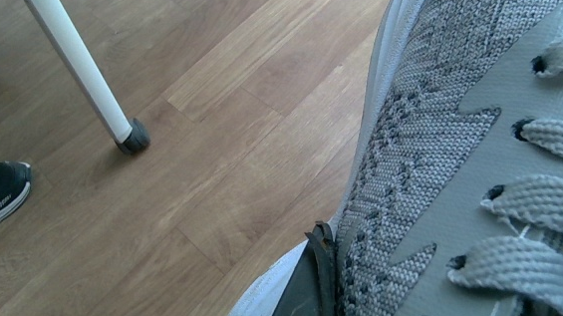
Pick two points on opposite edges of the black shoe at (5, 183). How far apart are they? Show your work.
Physical size ≈ 9.5 cm
Endpoints: (5, 161), (5, 218)
Size in the image = 218 − 161 = 57 px
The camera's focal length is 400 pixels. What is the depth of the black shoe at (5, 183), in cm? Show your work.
Distance from the camera = focal length × physical size / size in the image = 400 × 9.5 / 57 = 66.7 cm
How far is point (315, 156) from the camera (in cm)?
63.9
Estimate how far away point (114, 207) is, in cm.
64.5
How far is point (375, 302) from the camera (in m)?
0.069
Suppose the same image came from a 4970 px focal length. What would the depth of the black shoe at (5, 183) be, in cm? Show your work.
Distance from the camera = focal length × physical size / size in the image = 4970 × 9.5 / 57 = 828.3 cm
